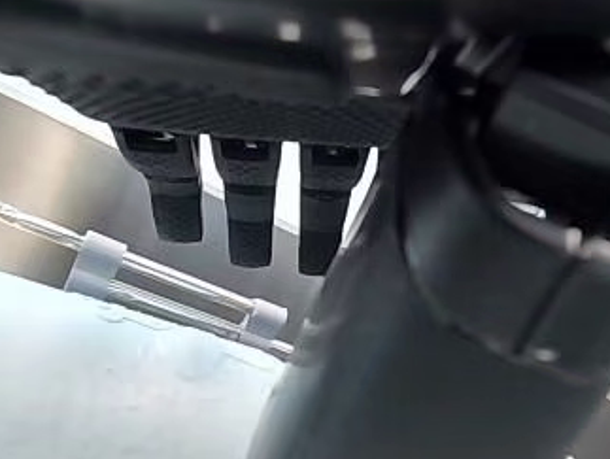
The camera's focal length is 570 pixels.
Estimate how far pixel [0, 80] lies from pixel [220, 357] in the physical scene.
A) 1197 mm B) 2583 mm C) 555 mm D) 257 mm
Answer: D)
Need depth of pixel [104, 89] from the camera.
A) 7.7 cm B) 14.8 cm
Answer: A)
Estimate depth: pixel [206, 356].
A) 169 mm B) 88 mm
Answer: A)
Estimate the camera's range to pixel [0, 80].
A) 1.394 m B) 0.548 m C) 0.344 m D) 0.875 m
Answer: C)
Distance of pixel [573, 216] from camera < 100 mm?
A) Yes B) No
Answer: A)
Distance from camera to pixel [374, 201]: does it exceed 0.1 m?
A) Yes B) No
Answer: B)
